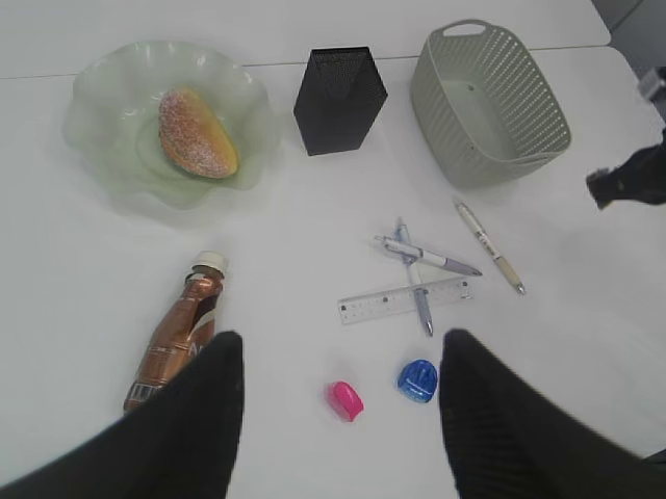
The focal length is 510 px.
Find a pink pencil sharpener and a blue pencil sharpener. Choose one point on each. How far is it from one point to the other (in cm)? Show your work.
Pink pencil sharpener: pixel (343, 397), depth ≈ 49.6 cm
Blue pencil sharpener: pixel (417, 382), depth ≈ 54.1 cm
Difference in the image plane ≈ 7.9 cm
Depth difference = 54.1 − 49.6 = 4.5 cm
Straight-line distance = √(difference in the image plane² + depth difference²) = √(7.9² + 4.5²) = 9.1 cm
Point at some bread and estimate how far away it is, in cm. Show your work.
Location: (195, 140)
Opposite edges: (164, 97), (221, 178)
Size in pixels = √((221 − 164)² + (178 − 97)²) = 99 px
Physical size ≈ 10.6 cm
Distance from the camera = focal length × physical size ÷ size in pixels = 510 × 10.6 ÷ 99 = 54.6 cm
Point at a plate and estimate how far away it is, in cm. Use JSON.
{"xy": [111, 125], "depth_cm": 57.1}
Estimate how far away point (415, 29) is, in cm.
79.3
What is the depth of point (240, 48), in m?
0.688
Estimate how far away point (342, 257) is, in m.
0.597
